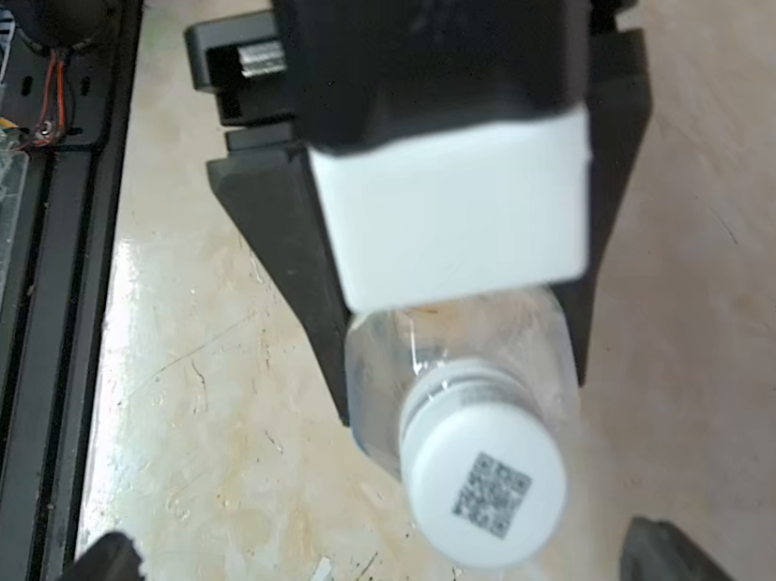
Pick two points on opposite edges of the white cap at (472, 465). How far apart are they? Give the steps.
Actual span ≈ 2.8 cm
Edges: (405, 487), (554, 440)
Span in the image = sqrt((554 - 405)^2 + (487 - 440)^2) = 156 px
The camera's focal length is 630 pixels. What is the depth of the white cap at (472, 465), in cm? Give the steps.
Depth = focal length * actual span / span in the image = 630 * 2.8 / 156 = 11.3 cm
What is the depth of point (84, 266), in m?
0.416
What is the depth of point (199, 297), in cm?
40.7
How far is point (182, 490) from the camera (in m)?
0.363
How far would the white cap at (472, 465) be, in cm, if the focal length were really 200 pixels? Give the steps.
Depth = focal length * actual span / span in the image = 200 * 2.8 / 156 = 3.6 cm
